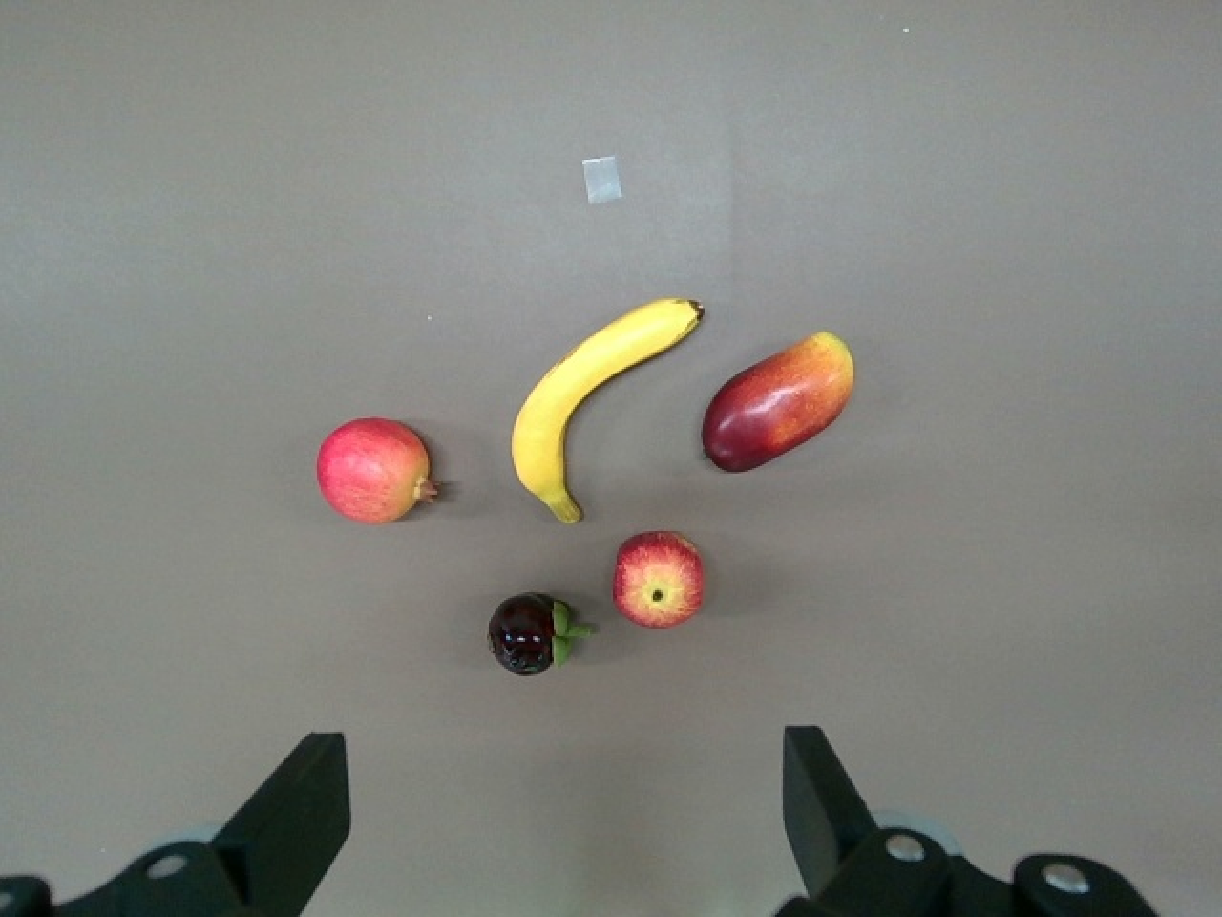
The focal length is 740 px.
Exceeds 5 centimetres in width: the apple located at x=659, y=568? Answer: Yes.
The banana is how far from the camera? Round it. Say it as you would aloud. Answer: Fifty-two centimetres.
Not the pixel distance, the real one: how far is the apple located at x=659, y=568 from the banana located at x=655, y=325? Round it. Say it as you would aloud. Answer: Seventeen centimetres.
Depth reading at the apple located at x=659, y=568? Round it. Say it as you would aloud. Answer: Fifty-three centimetres.
